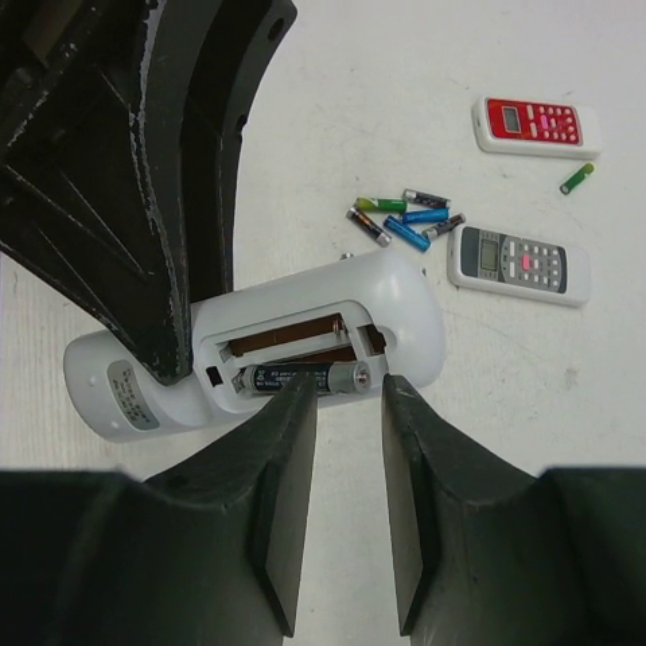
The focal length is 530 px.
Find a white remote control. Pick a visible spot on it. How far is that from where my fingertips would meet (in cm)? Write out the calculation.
Where the fingertips would meet: at (347, 388), depth: about 14.9 cm
White remote control: at (502, 263), depth: about 45.1 cm
Forward = object depth - fingertip depth = 45.1 - 14.9 = 30.2 cm
Right of the fingertips: about 12.6 cm
Down from the fingertips: about -6.8 cm
Total distance = sqrt(forward^2 + right^2 + down^2) = sqrt(30.2^2 + 12.6^2 + (-6.8)^2) = 33.4 cm
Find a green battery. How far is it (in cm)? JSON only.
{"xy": [578, 178], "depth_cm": 50.6}
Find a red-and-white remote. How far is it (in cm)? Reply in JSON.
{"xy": [512, 127], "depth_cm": 49.1}
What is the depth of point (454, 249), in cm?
44.5
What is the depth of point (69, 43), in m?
0.124
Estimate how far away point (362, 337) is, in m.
0.157
